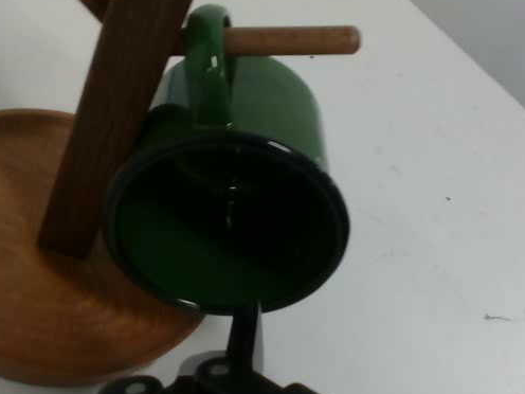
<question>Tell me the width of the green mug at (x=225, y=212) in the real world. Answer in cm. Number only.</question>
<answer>8.1</answer>
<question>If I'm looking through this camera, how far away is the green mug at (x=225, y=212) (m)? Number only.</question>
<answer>0.294</answer>
